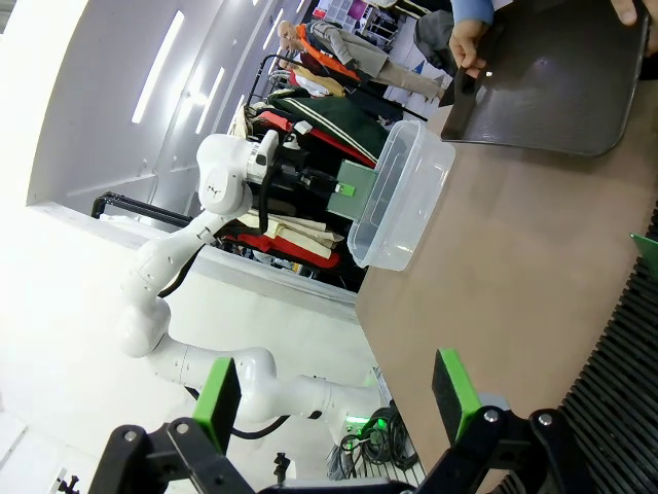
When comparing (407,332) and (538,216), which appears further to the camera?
(407,332)

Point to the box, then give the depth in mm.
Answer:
(403, 197), 708 mm

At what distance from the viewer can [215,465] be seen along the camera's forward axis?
0.079 metres

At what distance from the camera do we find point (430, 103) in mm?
3405

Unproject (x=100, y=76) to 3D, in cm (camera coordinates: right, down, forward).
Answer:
(-155.1, -120.6, 196.6)

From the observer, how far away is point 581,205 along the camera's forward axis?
36.4 centimetres

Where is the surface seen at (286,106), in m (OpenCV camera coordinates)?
(-0.225, -0.766, 1.805)

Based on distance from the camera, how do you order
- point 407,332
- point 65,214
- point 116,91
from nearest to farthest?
point 407,332 < point 65,214 < point 116,91

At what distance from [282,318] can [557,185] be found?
1771 millimetres

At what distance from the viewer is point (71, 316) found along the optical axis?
1.888m

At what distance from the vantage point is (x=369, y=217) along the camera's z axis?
35.06 inches

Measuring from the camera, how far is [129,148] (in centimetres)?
304.2

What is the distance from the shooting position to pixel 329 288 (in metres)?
2.452

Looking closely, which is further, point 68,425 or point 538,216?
point 68,425

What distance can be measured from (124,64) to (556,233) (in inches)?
115.67

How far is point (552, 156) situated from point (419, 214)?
1.084 ft

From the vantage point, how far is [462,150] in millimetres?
706

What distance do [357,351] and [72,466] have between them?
8.034ft
